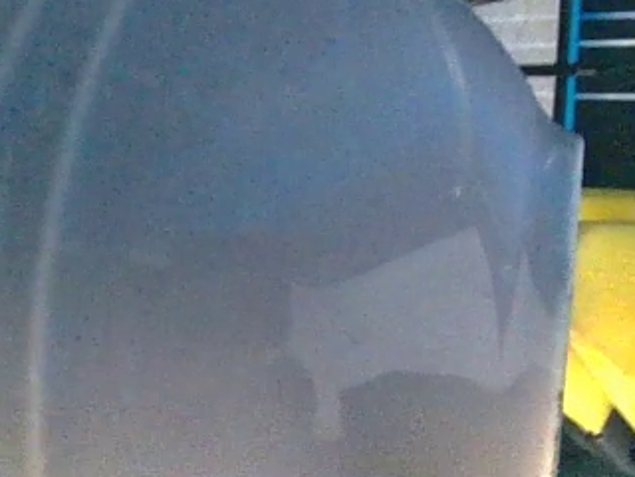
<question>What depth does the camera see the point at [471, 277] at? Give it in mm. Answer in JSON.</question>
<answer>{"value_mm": 77}</answer>
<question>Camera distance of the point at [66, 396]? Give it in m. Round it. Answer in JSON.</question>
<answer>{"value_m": 0.06}</answer>
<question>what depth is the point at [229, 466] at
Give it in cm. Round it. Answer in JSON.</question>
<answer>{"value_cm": 7}</answer>
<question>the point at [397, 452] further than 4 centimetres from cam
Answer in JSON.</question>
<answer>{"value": true}</answer>
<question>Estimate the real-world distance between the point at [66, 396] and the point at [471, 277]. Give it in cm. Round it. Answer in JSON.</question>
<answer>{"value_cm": 4}</answer>
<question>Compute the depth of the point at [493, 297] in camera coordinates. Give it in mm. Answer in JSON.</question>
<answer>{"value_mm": 78}</answer>
